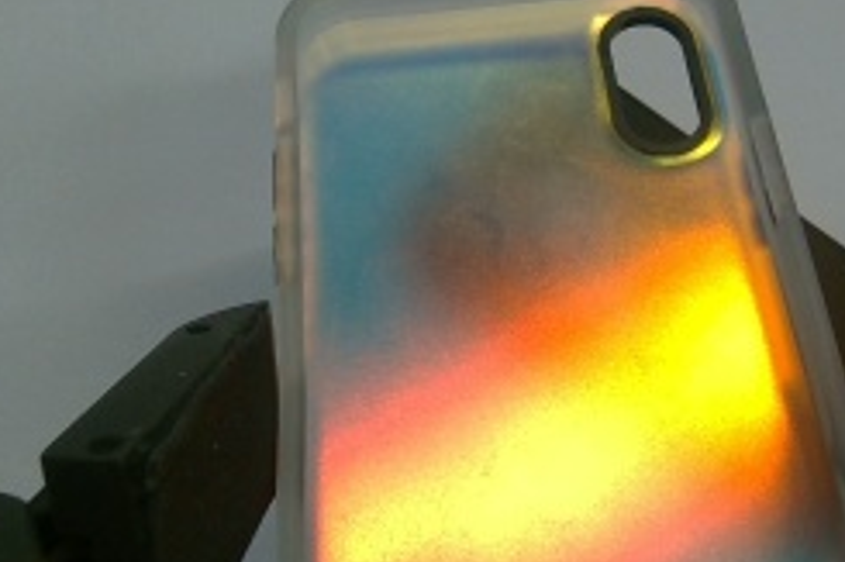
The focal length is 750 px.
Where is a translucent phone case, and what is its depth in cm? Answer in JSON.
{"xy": [550, 391], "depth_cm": 8.7}
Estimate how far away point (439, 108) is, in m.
0.100
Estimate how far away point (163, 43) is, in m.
0.182
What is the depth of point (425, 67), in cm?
10.2
